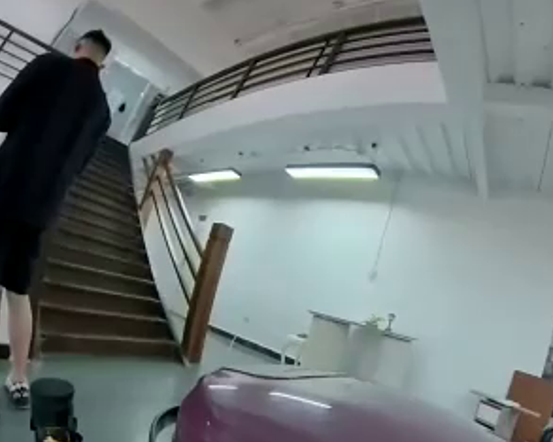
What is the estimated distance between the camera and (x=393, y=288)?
2740 millimetres

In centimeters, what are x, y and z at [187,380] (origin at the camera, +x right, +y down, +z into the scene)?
(-75.9, 114.2, 206.9)

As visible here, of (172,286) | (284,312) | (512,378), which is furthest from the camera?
(172,286)

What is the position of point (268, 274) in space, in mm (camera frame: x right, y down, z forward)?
(-116, 700, 3934)

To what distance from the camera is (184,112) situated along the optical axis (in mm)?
4866

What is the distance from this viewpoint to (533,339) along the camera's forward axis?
165.5 centimetres

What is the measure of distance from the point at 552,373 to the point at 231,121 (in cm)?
601.1

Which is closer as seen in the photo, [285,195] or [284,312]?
[284,312]

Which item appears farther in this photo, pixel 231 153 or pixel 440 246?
pixel 231 153

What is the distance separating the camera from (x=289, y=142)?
3644 mm

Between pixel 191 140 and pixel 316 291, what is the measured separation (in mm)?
2457

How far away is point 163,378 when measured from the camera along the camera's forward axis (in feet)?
6.56

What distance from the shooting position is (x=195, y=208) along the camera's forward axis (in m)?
5.72

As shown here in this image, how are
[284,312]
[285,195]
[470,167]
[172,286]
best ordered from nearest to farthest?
[470,167], [284,312], [285,195], [172,286]

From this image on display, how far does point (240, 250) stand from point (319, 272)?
1.47 m

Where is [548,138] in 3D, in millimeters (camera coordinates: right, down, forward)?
(1946, -850, 1661)

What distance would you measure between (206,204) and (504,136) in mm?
4646

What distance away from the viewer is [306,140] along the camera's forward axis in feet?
11.32

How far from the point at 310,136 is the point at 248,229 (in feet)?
5.70

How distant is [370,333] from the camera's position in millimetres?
2731

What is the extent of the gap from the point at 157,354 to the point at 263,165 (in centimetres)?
291.2

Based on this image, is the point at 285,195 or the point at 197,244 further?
the point at 285,195

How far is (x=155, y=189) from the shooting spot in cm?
420.5
